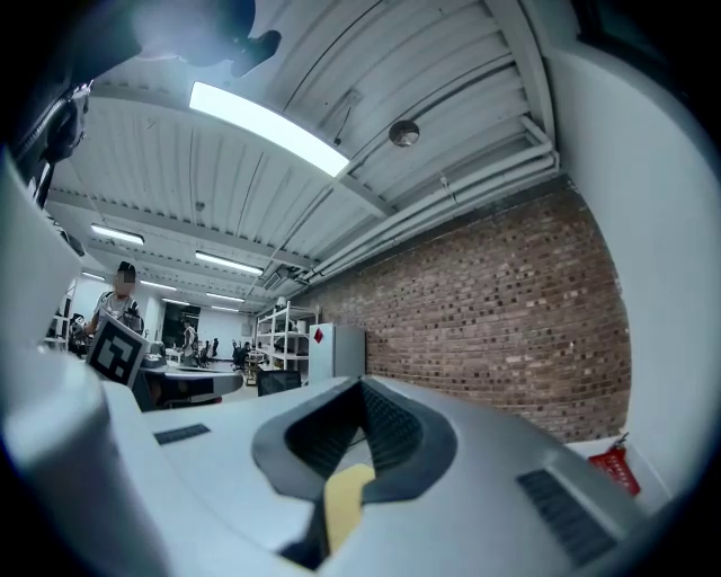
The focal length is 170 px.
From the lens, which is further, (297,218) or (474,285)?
(297,218)

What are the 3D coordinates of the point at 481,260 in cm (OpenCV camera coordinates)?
(106.6, -25.7, 133.5)

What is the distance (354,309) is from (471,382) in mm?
1688

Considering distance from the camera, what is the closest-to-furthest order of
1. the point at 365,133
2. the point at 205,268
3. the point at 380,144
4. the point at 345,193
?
the point at 365,133
the point at 380,144
the point at 345,193
the point at 205,268

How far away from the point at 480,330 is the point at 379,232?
138.4 cm

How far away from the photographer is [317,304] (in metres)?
3.236

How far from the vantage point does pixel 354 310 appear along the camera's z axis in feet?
7.926

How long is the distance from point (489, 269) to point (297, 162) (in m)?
1.865

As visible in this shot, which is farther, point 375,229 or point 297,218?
point 297,218

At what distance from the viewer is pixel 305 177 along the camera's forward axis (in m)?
1.467

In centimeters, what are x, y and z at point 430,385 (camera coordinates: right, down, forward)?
(64.8, 91.6, 142.6)

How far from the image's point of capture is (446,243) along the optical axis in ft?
5.288

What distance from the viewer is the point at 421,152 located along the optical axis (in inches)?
48.65

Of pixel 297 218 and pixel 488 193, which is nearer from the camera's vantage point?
pixel 488 193

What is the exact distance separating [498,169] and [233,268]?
455.8 centimetres

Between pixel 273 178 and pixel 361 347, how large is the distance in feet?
6.940

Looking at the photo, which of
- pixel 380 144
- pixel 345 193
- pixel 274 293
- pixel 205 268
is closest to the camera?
pixel 380 144

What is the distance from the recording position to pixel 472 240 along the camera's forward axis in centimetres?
141.9

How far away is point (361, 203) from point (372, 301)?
1.192 meters

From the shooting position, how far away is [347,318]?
2483mm

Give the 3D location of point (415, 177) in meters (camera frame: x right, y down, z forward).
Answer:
(0.533, -1.136, 1.503)

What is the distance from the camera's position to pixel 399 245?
6.764 ft

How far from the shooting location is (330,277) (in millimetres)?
3064
